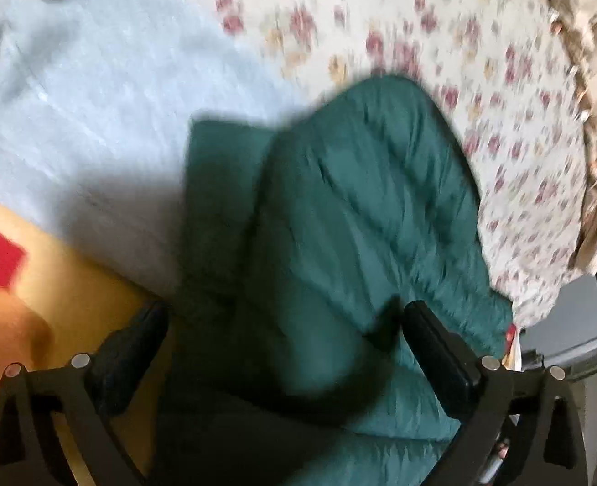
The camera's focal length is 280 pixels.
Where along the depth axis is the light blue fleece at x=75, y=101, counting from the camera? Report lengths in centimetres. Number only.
11.3
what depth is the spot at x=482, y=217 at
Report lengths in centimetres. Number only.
37.6
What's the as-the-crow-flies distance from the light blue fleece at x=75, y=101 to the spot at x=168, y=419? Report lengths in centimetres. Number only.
17.8
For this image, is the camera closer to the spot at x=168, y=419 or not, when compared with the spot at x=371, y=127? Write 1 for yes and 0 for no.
1
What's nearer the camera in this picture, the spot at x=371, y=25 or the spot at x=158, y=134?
spot at x=158, y=134
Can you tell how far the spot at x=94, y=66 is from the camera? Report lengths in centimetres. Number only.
11.5
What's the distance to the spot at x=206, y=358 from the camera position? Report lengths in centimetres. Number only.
9.5
